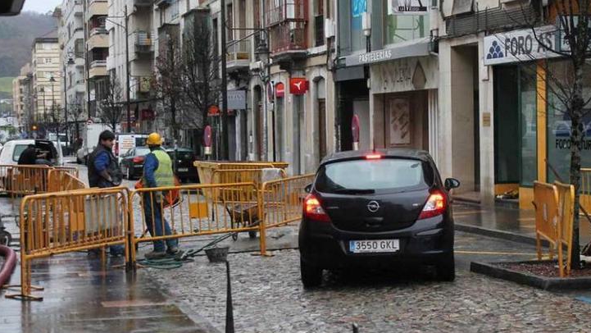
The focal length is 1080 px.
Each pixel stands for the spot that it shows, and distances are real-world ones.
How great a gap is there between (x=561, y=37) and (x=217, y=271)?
25.5 ft

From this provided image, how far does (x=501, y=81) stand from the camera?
24.2m

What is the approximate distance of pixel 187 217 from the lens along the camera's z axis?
1670 centimetres

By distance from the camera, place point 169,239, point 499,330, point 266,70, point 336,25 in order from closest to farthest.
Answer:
point 499,330 < point 169,239 < point 336,25 < point 266,70

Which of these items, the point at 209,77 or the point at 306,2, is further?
the point at 209,77

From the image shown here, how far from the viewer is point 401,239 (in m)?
11.6

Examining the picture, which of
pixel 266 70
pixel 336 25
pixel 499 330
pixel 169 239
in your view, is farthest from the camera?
pixel 266 70

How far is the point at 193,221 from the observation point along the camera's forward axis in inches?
623

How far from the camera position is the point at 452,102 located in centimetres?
2653

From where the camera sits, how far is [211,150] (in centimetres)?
4540

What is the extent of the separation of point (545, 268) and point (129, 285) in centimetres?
484

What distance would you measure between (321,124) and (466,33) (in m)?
13.1

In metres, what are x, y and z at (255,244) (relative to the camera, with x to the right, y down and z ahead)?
(-0.64, 1.23, 17.04)

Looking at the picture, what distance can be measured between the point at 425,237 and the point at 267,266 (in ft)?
11.1

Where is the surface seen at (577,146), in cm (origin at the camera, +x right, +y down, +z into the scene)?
(322, -23, 1229)

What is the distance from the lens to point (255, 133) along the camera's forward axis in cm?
4627

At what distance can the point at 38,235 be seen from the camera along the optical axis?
12459 millimetres

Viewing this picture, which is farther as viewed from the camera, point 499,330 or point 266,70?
point 266,70

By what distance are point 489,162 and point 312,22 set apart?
48.5 feet

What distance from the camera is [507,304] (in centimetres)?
1057

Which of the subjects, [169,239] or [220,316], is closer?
[220,316]

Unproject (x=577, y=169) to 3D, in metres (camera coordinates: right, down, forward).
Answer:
(3.22, 0.03, 12.28)

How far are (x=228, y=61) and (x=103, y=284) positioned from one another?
3509cm
